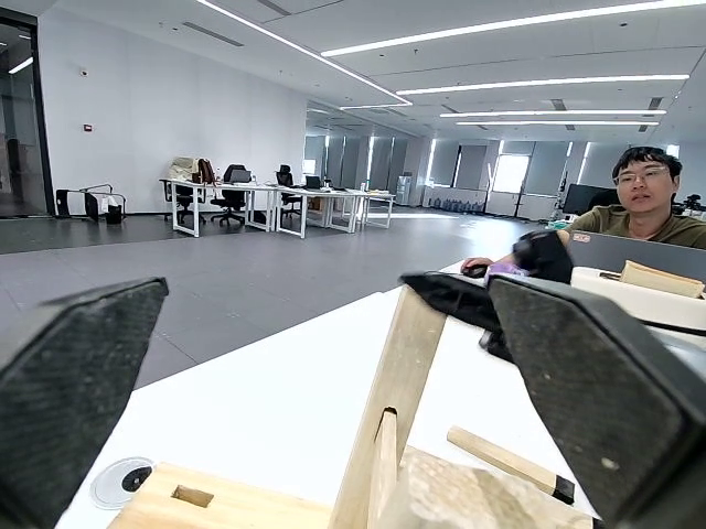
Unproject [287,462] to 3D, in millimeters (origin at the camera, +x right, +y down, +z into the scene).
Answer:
(-72, 210, 379)

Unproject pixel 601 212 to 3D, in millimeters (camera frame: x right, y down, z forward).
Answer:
(963, -251, 1282)

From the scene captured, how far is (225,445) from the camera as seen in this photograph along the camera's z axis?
0.39 metres

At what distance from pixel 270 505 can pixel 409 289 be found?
0.684 ft

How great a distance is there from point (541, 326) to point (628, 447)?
0.092ft

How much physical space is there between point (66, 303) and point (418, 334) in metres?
0.20

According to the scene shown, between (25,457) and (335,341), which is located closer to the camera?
(25,457)

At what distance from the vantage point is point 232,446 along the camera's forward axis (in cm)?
39.1

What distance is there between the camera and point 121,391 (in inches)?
3.36

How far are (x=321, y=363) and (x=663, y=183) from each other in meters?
1.28

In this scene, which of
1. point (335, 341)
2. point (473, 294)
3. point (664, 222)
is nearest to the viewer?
point (473, 294)

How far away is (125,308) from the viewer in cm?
8.4

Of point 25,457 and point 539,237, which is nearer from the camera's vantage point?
point 25,457

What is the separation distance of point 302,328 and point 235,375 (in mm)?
194

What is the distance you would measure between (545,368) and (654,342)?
2.2 centimetres

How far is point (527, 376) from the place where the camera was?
8.7cm

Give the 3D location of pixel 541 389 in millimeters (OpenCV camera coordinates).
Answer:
(47, 28, 82)

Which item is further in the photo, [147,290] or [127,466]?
[127,466]

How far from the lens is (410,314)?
23.3 cm

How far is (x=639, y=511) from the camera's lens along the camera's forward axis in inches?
2.42

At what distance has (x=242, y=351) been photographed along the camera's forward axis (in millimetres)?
587

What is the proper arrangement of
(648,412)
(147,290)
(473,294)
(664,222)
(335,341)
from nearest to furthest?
(648,412) → (147,290) → (473,294) → (335,341) → (664,222)

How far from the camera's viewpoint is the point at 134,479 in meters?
0.34
